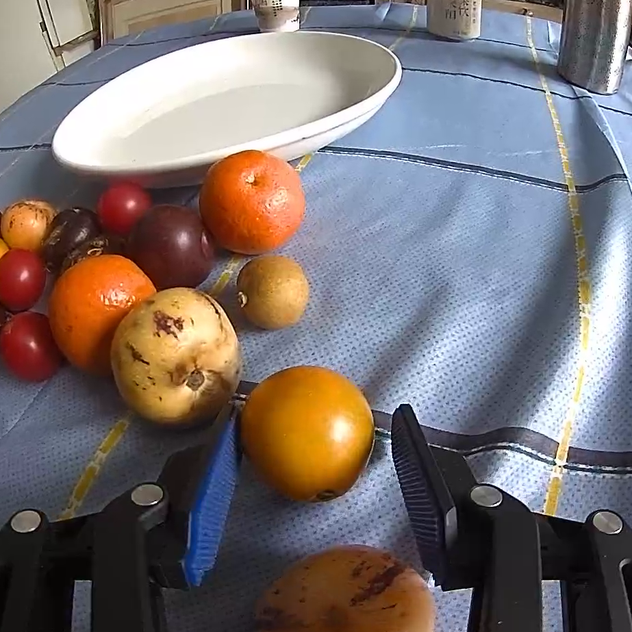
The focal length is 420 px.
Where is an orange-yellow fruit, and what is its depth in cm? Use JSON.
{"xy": [307, 432], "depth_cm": 10.3}
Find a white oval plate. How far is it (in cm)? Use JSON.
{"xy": [214, 103], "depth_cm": 30.1}
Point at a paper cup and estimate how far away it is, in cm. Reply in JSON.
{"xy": [272, 1], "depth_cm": 42.4}
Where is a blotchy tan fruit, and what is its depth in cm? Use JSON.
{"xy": [177, 357], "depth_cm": 11.4}
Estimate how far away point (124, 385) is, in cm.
11.7
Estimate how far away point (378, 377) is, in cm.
14.5
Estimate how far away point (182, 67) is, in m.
0.337
